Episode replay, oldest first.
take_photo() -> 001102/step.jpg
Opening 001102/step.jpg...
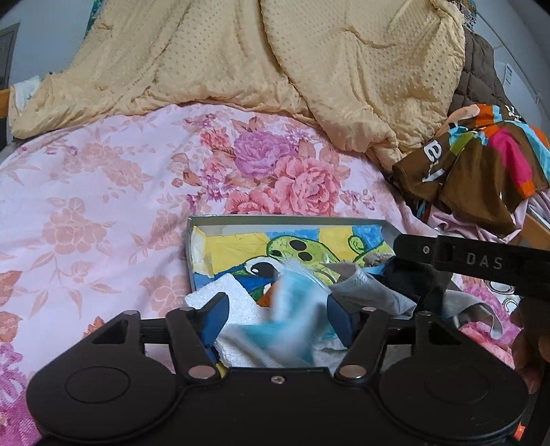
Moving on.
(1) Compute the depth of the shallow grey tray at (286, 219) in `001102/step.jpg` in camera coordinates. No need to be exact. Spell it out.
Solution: Thirty-eight centimetres
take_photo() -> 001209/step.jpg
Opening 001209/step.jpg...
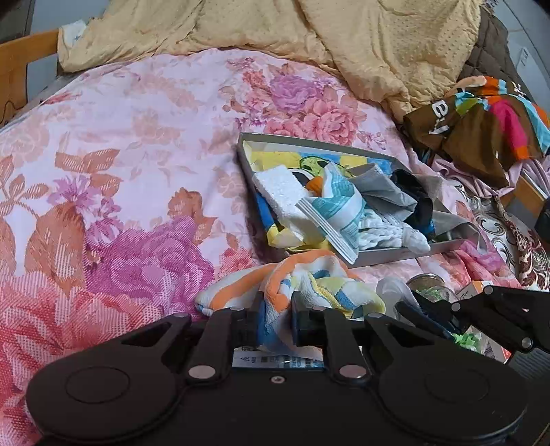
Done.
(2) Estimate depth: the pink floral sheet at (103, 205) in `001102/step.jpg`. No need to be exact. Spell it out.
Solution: Twenty-four centimetres
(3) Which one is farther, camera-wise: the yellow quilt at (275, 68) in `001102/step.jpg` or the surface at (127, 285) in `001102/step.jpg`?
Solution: The yellow quilt at (275, 68) in `001102/step.jpg`
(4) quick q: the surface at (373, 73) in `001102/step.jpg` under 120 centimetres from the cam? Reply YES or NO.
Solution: YES
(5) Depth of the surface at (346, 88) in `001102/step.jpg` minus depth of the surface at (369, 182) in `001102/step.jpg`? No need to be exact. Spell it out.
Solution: Nine centimetres
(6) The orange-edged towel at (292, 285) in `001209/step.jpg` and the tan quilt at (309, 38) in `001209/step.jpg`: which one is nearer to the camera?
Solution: The orange-edged towel
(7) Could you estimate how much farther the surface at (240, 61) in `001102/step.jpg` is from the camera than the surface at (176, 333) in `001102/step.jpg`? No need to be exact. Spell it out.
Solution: Forty-four centimetres
